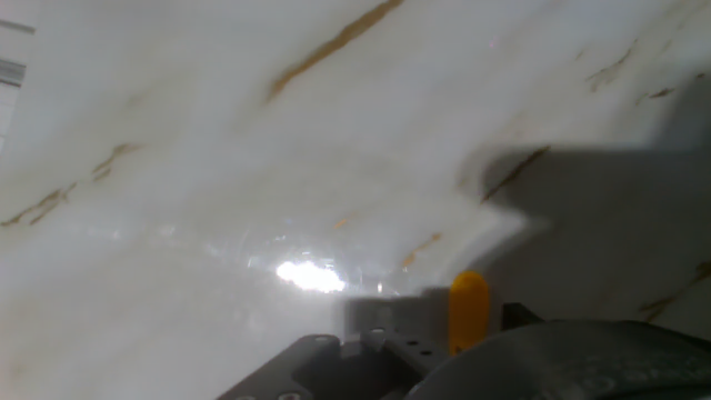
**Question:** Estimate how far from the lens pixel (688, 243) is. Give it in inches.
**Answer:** Its depth is about 8.4 in.

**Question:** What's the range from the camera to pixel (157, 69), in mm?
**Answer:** About 233 mm.

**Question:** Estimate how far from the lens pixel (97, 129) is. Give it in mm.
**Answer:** The camera is 233 mm from pixel (97, 129).

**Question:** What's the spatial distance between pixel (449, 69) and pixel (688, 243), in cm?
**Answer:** The distance is about 12.6 cm.

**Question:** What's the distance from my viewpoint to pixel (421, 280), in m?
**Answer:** It's roughly 0.219 m from the lens.

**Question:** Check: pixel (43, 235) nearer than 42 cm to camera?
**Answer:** yep

